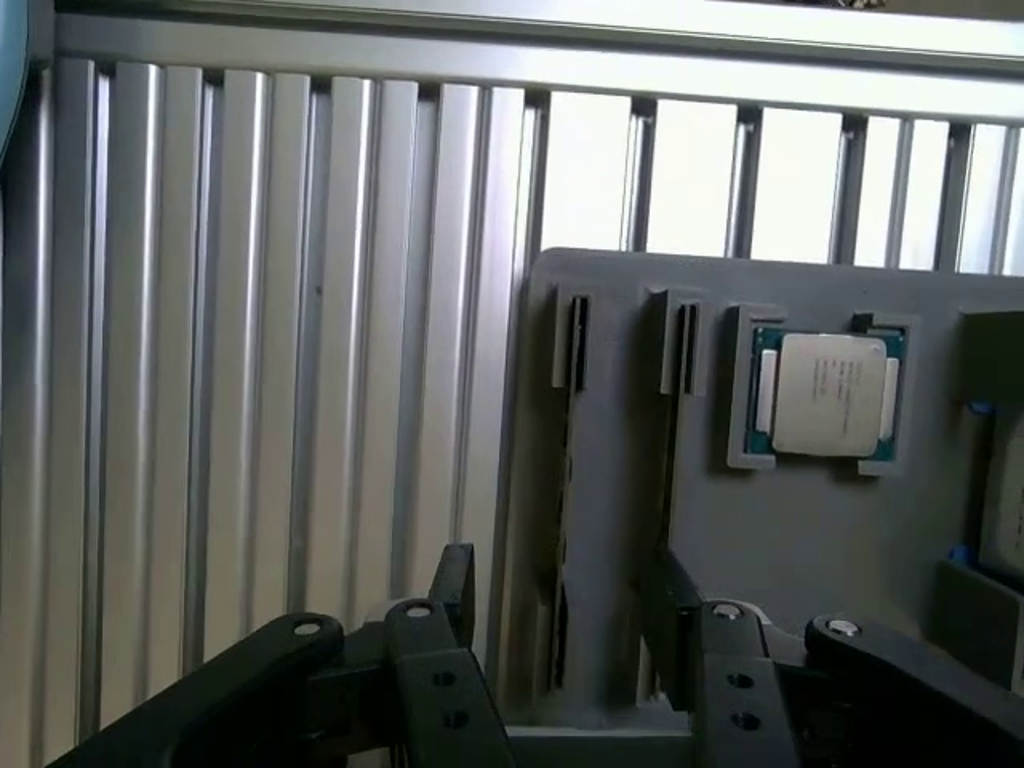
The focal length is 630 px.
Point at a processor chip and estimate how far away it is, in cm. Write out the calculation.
Location: (829, 380)
Edges: (827, 454), (833, 334)
Size in the image = √((833 − 827)² + (454 − 334)²) = 120 px
Physical size ≈ 4.2 cm
Distance = focal length × physical size / size in the image = 630 × 4.2 / 120 = 22.1 cm
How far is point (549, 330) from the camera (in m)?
0.234
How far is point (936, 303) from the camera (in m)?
0.230
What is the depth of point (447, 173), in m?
0.235
